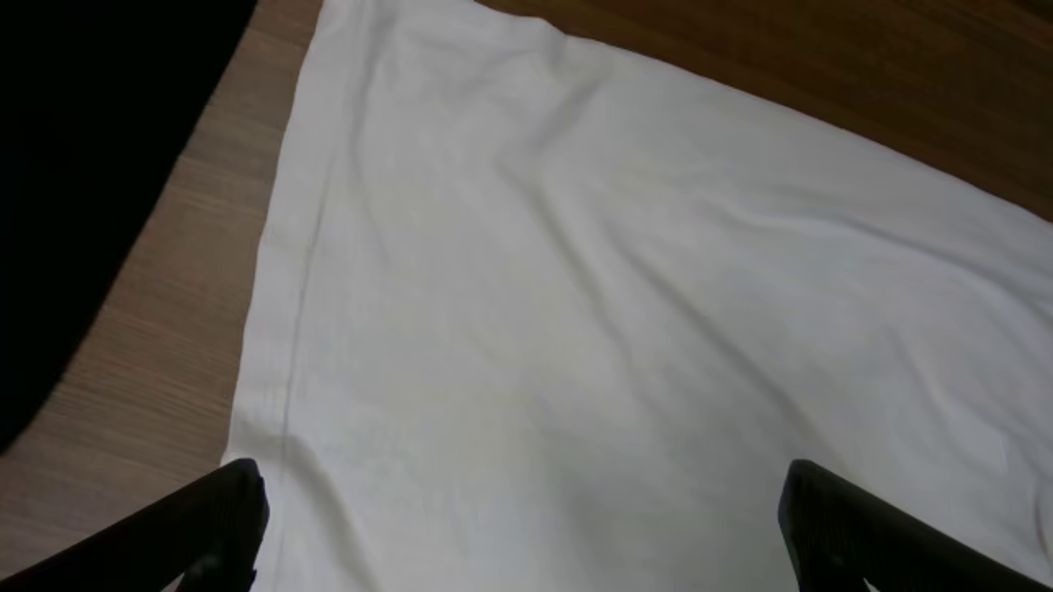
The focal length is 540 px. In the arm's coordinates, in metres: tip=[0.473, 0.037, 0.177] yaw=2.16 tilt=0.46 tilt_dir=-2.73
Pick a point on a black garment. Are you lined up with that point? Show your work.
Black garment: pixel (115, 63)
Going straight down, the gripper lands at: (494, 359)
Gap right in the image ≈ -0.184 m
Gap up in the image ≈ 0.144 m
Image right, in the arm's axes = (cos(yaw), sin(yaw)) = (cos(2.16), sin(2.16)) = (-0.556, 0.831)
Image up, in the arm's axes = (-sin(yaw), cos(yaw)) = (-0.831, -0.556)
Move = gap right * image right + gap up * image up = -0.184 * (-0.556, 0.831) + 0.144 * (-0.831, -0.556) = (-0.017, -0.233) m
Goal = tip + move = (0.473, 0.037) + (-0.017, -0.233) = (0.456, -0.196) m
Length of the move = sqrt((-0.017)^2 + (-0.233)^2) = 0.234 m
Lined up (within 0.02 m)? 0.234 >= 0.02, so no
